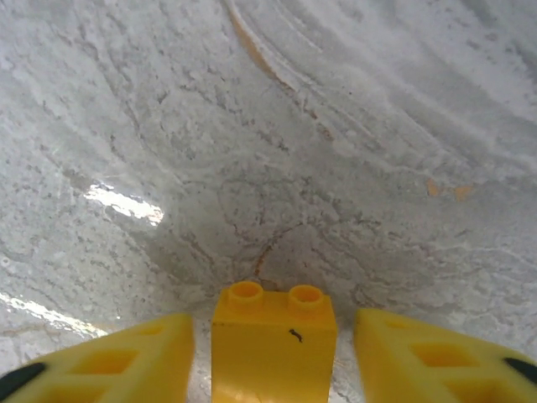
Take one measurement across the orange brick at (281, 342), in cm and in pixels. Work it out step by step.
Physical span ≈ 3.1 cm
Endpoints: (211, 342), (336, 342)
Span in pixels = 336 − 211 = 125 px
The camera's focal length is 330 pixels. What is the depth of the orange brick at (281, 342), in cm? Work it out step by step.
Distance from the camera = focal length × physical span ÷ span in pixels = 330 × 3.1 ÷ 125 = 8.2 cm
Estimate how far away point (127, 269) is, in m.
0.10
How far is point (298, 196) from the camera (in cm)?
8.7
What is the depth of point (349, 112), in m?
0.08
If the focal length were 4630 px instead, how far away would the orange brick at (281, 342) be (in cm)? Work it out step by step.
Distance from the camera = focal length × physical span ÷ span in pixels = 4630 × 3.1 ÷ 125 = 114.8 cm
